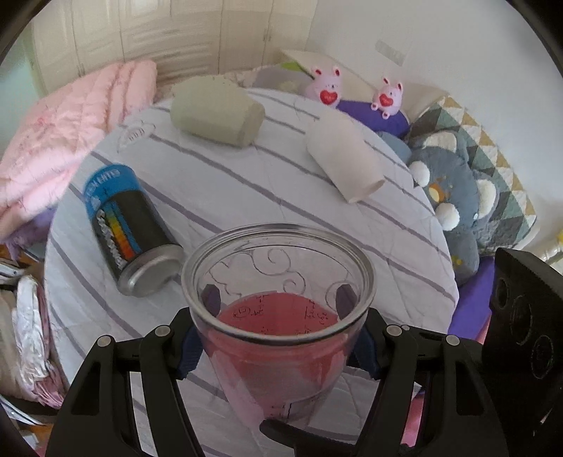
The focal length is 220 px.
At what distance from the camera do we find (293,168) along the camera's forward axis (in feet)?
0.831

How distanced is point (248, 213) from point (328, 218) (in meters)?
0.084

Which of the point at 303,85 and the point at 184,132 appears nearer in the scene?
the point at 184,132

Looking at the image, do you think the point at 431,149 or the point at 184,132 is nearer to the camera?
the point at 184,132

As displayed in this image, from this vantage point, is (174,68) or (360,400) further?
(174,68)

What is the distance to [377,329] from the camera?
0.072 meters

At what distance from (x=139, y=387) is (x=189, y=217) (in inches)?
6.68

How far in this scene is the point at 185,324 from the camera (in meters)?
0.076

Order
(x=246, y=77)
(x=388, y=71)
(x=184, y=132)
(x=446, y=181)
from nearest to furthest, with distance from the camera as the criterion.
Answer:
1. (x=184, y=132)
2. (x=446, y=181)
3. (x=388, y=71)
4. (x=246, y=77)

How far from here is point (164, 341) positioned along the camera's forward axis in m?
0.064

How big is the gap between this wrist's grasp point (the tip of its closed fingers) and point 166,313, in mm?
102

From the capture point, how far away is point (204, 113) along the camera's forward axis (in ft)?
0.685

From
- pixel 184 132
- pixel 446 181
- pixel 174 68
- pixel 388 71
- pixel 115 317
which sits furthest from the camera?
pixel 174 68

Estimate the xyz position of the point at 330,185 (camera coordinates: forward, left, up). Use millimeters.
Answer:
(251, -64, 55)

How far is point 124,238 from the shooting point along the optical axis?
0.123 metres

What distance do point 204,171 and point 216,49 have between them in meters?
1.741

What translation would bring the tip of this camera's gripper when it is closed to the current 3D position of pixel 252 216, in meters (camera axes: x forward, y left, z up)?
(0.083, 0.024, 0.050)

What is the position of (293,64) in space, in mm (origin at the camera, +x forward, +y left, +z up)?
(1025, -104, 1007)

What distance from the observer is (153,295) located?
16.1 cm

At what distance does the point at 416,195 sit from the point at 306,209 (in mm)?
190

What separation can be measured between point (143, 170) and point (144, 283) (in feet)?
0.492

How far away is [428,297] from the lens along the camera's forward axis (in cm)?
20.2

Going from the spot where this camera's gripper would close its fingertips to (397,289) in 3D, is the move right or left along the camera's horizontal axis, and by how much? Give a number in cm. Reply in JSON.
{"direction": "right", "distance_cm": 13.0}

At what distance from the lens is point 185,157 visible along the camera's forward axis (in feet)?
0.764

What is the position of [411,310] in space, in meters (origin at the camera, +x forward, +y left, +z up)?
(0.192, -0.148, -0.087)

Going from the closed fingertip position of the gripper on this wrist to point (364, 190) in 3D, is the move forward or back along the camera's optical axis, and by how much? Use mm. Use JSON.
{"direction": "forward", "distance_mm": 81}

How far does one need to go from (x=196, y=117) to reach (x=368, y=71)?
1379 mm
